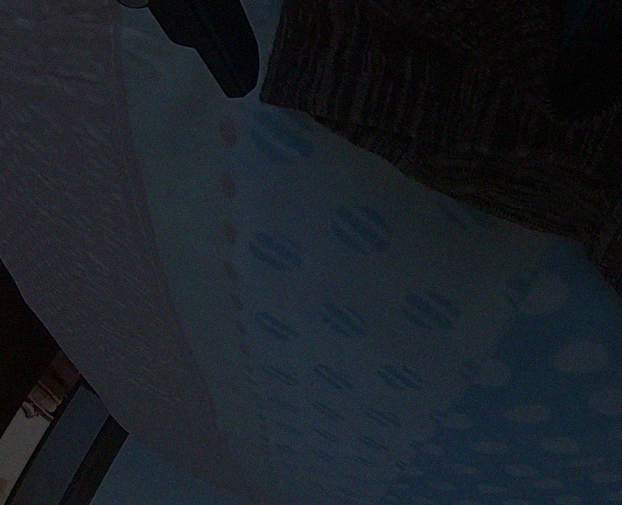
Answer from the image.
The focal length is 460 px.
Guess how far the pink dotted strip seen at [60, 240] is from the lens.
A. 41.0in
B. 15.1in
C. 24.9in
B

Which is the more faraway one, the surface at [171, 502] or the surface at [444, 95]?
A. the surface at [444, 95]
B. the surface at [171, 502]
B

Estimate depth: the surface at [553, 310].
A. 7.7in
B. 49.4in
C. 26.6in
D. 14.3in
A

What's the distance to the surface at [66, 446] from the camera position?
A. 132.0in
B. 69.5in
A

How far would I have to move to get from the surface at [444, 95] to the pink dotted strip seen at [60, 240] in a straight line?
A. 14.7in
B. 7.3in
A

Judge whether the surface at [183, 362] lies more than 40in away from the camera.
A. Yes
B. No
B

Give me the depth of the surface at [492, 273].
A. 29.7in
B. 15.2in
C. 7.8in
C

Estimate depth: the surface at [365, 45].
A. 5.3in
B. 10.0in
A

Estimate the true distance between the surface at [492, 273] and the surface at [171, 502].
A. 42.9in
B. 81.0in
B

